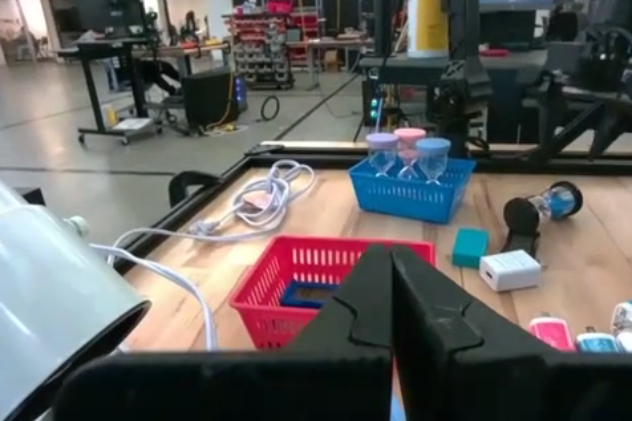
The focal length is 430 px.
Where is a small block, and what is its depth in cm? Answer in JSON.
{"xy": [472, 239], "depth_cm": 48.2}
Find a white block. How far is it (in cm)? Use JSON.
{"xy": [510, 270], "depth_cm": 40.9}
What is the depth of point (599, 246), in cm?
48.6
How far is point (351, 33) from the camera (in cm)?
506.2
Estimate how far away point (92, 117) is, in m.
4.83
